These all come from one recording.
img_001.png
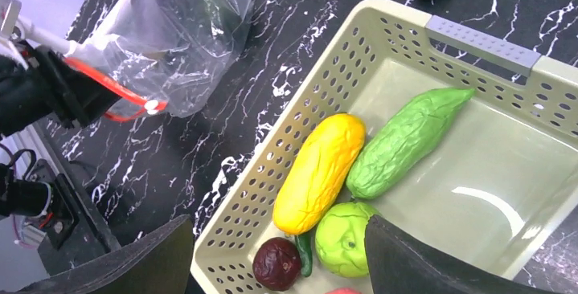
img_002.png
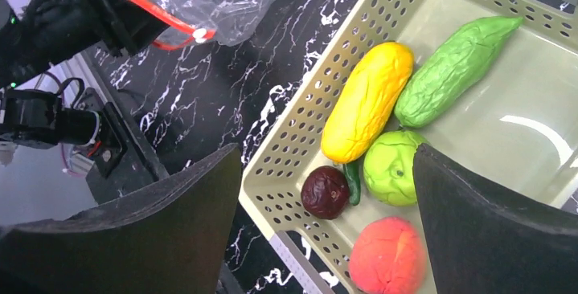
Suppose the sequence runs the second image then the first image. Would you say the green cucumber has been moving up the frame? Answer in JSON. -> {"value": "no"}
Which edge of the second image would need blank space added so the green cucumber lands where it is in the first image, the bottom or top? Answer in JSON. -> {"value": "top"}
